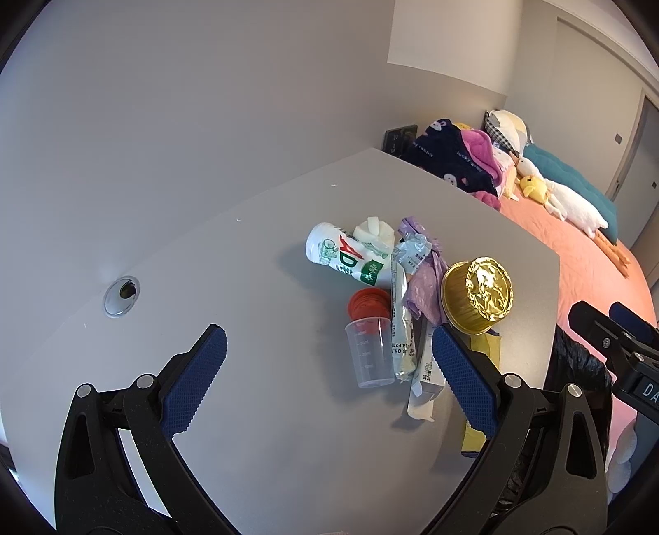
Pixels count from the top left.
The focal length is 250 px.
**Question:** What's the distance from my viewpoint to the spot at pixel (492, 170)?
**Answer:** 54.3 cm

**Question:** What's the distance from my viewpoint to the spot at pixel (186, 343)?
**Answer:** 21.8 cm

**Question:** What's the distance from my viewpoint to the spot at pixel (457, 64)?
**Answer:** 62.8 cm

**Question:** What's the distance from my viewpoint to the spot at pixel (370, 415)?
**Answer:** 19.1 cm

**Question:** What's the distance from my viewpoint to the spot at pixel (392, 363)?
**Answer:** 19.6 cm

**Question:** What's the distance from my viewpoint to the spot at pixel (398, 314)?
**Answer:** 20.4 cm

